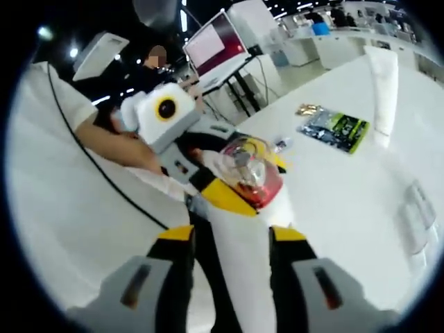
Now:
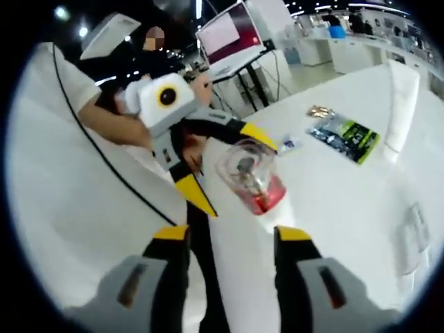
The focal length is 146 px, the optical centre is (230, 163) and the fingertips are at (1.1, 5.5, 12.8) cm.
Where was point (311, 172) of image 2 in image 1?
[305, 167]
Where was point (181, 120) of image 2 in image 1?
[183, 133]
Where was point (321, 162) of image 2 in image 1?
[314, 157]
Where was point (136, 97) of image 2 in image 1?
[133, 113]
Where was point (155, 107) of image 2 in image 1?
[154, 121]
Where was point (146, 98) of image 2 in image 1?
[143, 113]
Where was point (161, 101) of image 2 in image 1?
[161, 114]
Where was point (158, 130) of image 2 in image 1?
[160, 145]
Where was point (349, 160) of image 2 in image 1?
[341, 151]
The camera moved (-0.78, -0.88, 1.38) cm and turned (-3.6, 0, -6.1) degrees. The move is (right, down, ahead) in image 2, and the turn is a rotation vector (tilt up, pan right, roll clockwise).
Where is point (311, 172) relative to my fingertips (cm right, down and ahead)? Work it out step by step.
Same point in image 1: (305, 167)
Lens distortion: too large to triangulate
Depth by eye ≈ 24.3 cm
Right of the camera ≈ 15.1 cm
Down from the camera ≈ 1.7 cm
Offset = (right, down, depth) − fingertips = (15.1, 1.7, 24.3) − (1.1, 5.5, 12.8) = (14.0, -3.8, 11.5) cm
Between the fingers? no
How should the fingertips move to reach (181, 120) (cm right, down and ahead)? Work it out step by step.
Same point in image 1: (183, 133)
Lens distortion: small
Without the rotation = (183, 133) rotated by (3.6, 0, 6.1) degrees = (186, 118)
Shift in x = 186 − 181 = 5 px, too small to triangulate
Depth by eye ≈ 18.9 cm
Right of the camera ≈ -6.9 cm
Down from the camera ≈ -6.0 cm
Offset = (right, down, depth) − fingertips = (-6.9, -6.0, 18.9) − (1.1, 5.5, 12.8) = (-8.0, -11.5, 6.1) cm
Between the fingers? no
